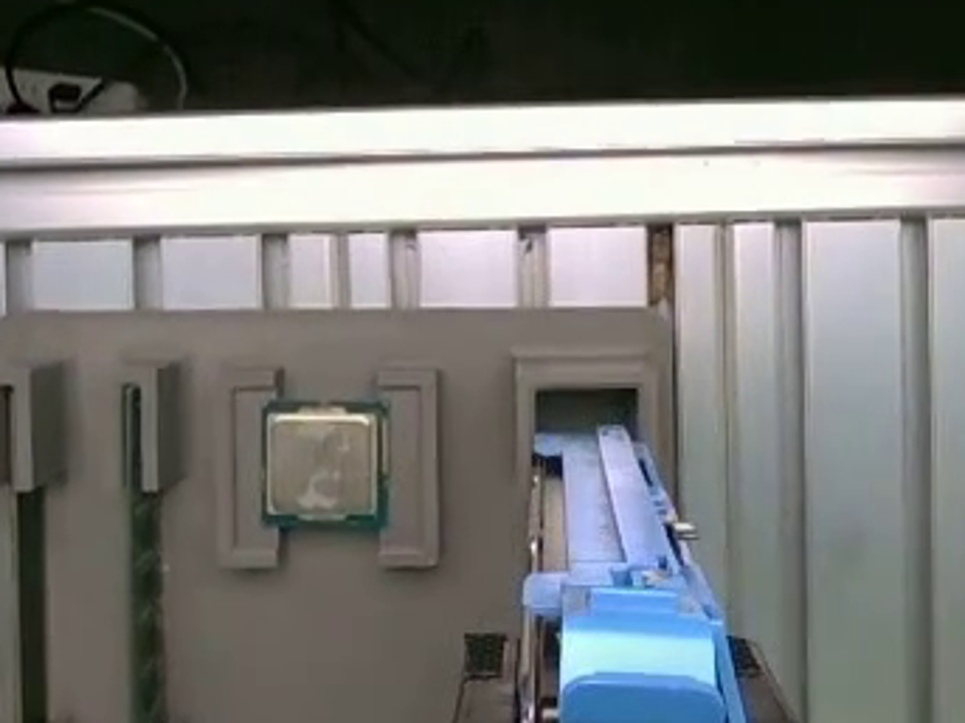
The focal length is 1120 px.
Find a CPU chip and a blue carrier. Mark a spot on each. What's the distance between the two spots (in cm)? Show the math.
CPU chip: at (324, 465), depth ≈ 32.4 cm
Blue carrier: at (637, 713), depth ≈ 12.0 cm
Offset in the image plane ≈ 7.7 cm
Depth offset = 32.4 − 12.0 = 20.4 cm
Straight-line distance = √(offset in the image plane² + depth offset²) = √(7.7² + 20.4²) = 21.8 cm
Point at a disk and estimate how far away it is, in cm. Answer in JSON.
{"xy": [614, 533], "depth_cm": 17.9}
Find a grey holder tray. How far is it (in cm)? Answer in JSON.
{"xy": [187, 375], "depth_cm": 33.1}
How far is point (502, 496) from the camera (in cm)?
33.6
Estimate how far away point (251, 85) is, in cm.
115.9
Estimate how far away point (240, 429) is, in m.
0.326
